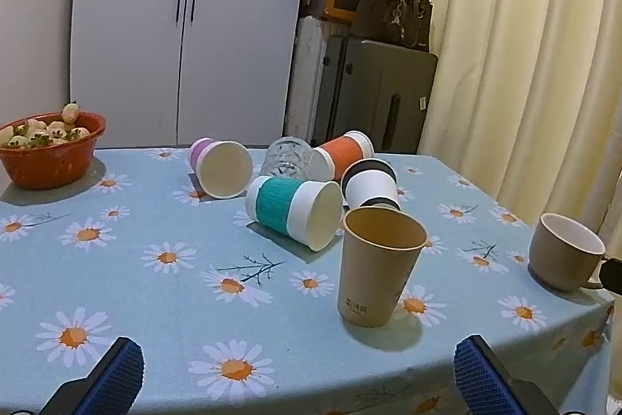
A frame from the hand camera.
[request] If you counted objects on each side of the photo's vertical midline, which side's count, right or left, would include the bowl at <47, 167>?
[reply] left
[request] Poking the brown paper cup at <371, 290> so it drifts toward the pink cup at <223, 167>: left or right side, as the camera sees it?
[reply] right
[request] If someone pokes the right side of the orange cup at <329, 161> from the camera's perspective, does it slide closer or farther with respect to the pink cup at <223, 167>?
[reply] closer
